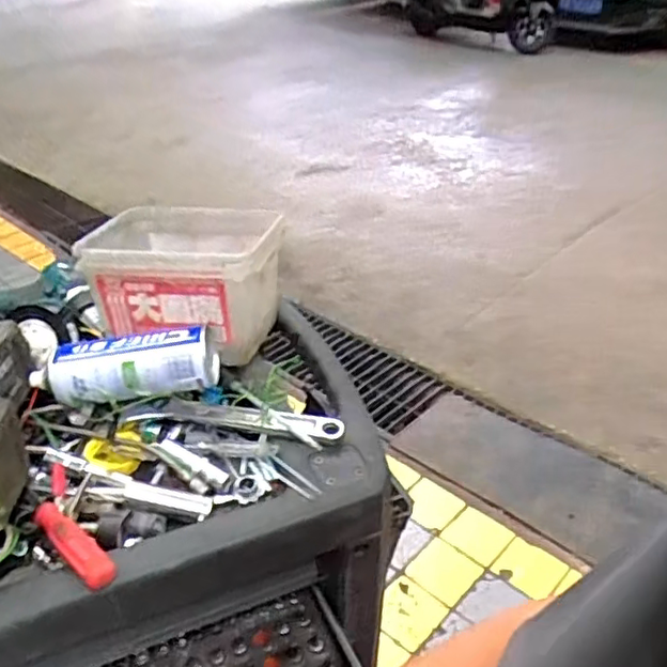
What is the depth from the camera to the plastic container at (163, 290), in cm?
77.5
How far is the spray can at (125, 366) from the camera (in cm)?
68.6
